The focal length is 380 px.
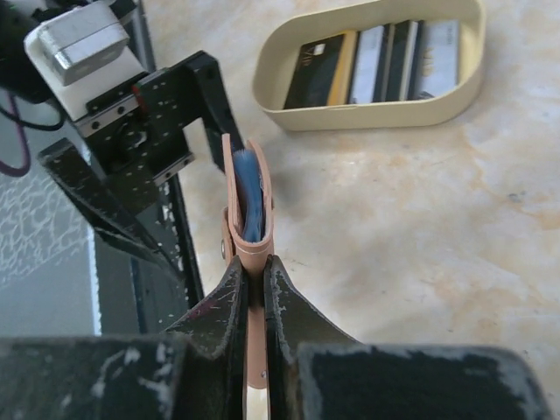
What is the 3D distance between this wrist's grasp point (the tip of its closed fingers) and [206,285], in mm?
225

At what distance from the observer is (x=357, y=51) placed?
0.337 metres

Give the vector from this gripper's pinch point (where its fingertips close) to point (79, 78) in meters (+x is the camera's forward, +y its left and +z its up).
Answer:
(0.076, 0.114, 0.101)

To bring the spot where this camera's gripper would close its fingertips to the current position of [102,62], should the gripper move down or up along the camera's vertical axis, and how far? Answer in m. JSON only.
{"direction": "up", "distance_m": 0.111}

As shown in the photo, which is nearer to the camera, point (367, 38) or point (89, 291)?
point (367, 38)

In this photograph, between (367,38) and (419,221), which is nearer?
(419,221)

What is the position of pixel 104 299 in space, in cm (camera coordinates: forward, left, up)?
(40.6, 19.2, -9.8)

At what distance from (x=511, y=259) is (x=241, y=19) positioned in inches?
15.07

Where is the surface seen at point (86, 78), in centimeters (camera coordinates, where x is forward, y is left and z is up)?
(23.1, 12.1, 8.2)

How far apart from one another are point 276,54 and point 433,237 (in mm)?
226

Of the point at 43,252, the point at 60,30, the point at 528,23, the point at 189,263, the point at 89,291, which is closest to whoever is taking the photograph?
the point at 60,30

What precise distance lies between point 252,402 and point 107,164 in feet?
0.715

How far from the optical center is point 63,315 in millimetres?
430

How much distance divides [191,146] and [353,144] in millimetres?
189

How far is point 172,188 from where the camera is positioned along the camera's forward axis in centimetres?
41.9

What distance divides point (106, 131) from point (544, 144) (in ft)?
0.994

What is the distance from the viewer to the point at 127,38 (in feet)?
0.705

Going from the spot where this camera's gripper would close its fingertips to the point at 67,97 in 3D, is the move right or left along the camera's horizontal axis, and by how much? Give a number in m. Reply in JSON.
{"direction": "left", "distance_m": 0.124}

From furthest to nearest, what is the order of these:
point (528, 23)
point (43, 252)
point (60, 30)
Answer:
point (43, 252) > point (528, 23) > point (60, 30)

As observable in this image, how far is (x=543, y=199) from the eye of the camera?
0.839 feet

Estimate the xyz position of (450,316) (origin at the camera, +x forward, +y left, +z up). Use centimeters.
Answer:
(26.0, -11.6, -7.3)

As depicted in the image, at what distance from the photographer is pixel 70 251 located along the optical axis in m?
0.457

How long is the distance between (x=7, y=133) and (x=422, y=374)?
783 mm

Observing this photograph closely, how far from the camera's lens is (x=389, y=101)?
27.8cm

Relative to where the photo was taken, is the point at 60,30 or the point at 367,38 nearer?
the point at 60,30

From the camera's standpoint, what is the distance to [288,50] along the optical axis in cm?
37.5

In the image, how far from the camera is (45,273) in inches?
18.41
